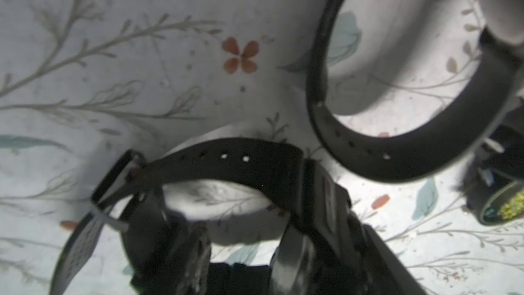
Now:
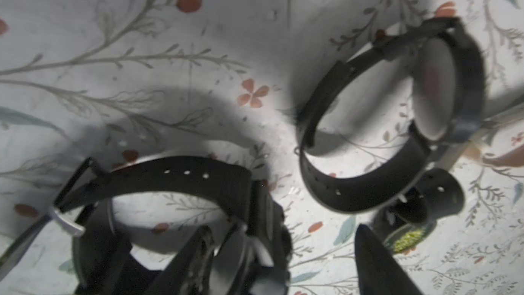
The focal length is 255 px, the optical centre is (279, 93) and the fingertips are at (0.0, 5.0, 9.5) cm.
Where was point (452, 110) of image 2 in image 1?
out of view
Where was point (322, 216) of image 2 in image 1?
[385, 189]
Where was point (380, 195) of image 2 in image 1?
[449, 147]
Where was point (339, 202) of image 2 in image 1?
[384, 169]
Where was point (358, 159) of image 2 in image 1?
[415, 107]
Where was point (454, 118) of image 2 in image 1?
out of view
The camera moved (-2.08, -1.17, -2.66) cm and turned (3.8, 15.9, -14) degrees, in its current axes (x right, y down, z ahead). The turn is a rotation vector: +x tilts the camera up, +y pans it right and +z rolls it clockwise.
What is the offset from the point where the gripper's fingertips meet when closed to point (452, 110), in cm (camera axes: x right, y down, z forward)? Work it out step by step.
Match in image 1: out of view, so can't triangulate
Depth ~ 8.2 cm
Right of the camera = (x - centre x) * depth / focal length = (452 - 279) * 8.2 / 255 = 5.6 cm
Down from the camera = (y - centre y) * depth / focal length = (110 - 93) * 8.2 / 255 = 0.5 cm
Offset = (right, down, depth) - fingertips = (5.6, 0.5, 8.2) - (0.0, 5.0, 9.5) = (5.6, -4.5, -1.3) cm
Would closing now pinch that exact spot? no
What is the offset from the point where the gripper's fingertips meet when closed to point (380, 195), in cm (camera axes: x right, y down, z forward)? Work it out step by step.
Match in image 1: (449, 147)
Lens distortion: small
Without the rotation = (449, 147) rotated by (-3.8, -15.9, 14) degrees = (346, 185)
Parallax in x = 346 - 380 = -34 px
Pixels from centre = 346 - 279 = 67 px
Depth = (focal length * move right - pixels from centre * move ahead) / parallax = (255 * (-2.08) - 67 * (-2.66)) / (-34) = (-530.4 - (-178.22)) / (-34) = -352.18 / (-34) = 10.4 cm
Right of the camera ~ 4.1 cm
Down from the camera ~ 3.9 cm
Offset = (right, down, depth) - fingertips = (4.1, 3.9, 10.4) - (0.0, 5.0, 9.5) = (4.1, -1.1, 0.9) cm
Would closing now pinch that exact spot? maybe
